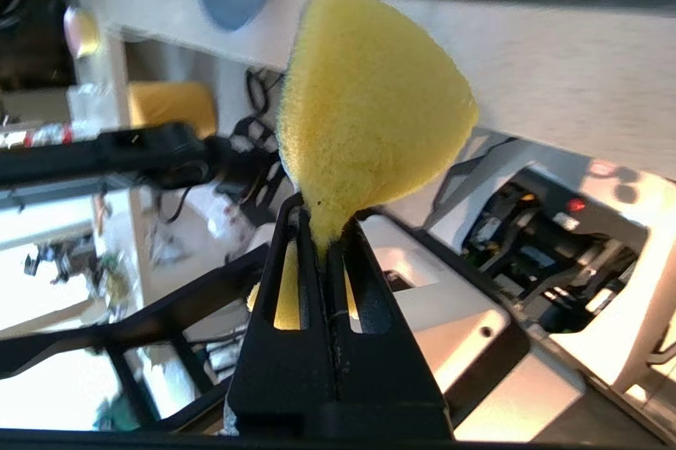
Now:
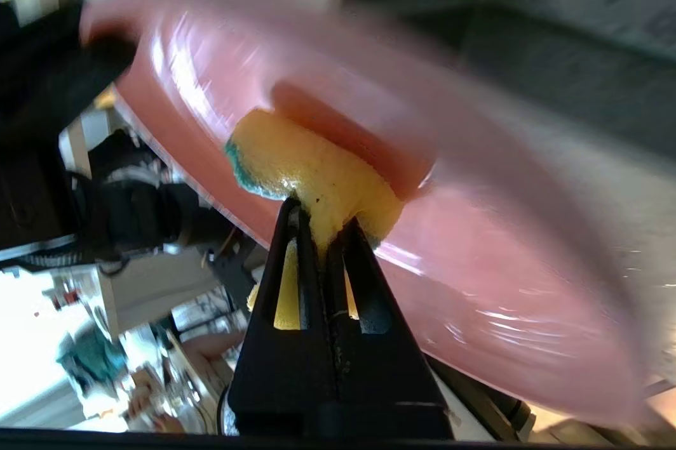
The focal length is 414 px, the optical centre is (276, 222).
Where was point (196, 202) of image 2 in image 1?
[231, 146]
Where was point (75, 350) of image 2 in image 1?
[111, 413]
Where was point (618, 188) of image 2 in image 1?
[486, 24]
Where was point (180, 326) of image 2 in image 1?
[215, 366]
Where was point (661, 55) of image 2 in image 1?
out of view
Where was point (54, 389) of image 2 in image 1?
out of view
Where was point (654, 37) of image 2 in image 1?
out of view
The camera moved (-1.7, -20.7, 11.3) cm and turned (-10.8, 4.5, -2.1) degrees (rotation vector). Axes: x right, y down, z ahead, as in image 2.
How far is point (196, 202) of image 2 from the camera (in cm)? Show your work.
In image 1: (231, 146)
Lens distortion: small
With the camera's turn undone = (231, 146) rotated by (10.8, -4.5, 2.1) degrees = (199, 58)
Shift in y = 58 − 202 = -144 px
Pixels from centre = 58 − 222 = -164 px
Depth = (focal length × move down − pixels from centre × move ahead) / shift = (414 × (-20.7) − (-164) × 11.3) / (-144) = (-8569.8 − (-1853.2)) / (-144) = -6716.6 / (-144) = 46.6 cm
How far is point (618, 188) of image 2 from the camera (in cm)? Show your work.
In image 1: (486, 24)
Lens distortion: small
With the camera's turn undone = (486, 24) rotated by (10.8, -4.5, 2.1) degrees = (477, -64)
Shift in y = -64 − 188 = -252 px
Pixels from centre = -64 − 222 = -286 px
Depth = (focal length × move down − pixels from centre × move ahead) / shift = (414 × (-20.7) − (-286) × 11.3) / (-252) = (-8569.8 − (-3231.8)) / (-252) = -5338 / (-252) = 21.2 cm
